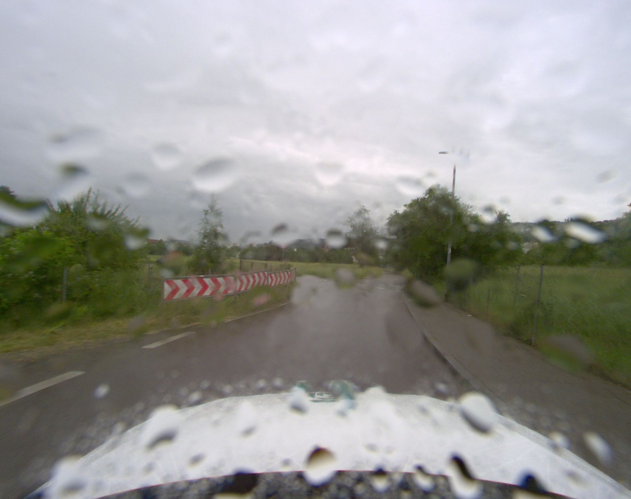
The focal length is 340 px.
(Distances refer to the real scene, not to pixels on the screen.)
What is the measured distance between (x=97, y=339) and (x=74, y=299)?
2.29 m

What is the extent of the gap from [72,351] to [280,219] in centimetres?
2922

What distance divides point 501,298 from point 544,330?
9.70 ft

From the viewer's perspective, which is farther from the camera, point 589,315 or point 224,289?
point 224,289

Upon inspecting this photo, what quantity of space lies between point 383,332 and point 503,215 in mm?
13877

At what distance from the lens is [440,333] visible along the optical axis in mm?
7134

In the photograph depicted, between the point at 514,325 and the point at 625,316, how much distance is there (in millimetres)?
1822

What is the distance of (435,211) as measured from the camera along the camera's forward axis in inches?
886

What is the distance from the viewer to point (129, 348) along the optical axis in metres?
8.93

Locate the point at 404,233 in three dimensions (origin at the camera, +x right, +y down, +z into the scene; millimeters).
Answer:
(6489, -1132, 24717)

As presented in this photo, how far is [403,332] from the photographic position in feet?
25.5

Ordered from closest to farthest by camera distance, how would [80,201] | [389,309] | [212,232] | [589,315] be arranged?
[589,315] → [389,309] → [212,232] → [80,201]

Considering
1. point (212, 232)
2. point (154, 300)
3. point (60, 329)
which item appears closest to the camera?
point (60, 329)

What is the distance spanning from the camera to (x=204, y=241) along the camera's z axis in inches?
907

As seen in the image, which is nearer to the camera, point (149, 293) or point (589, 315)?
point (589, 315)

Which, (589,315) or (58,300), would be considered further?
(58,300)

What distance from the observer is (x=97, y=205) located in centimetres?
2467

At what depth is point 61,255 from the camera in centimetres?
870

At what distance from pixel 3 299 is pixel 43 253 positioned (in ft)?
4.12

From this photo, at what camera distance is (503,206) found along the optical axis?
59.4 ft

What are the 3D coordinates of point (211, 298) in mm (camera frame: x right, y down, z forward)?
(-3549, 1684, 11803)

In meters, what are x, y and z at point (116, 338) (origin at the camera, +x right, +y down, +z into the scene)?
(-4.16, 1.86, 7.21)

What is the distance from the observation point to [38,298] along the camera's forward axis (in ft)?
25.8
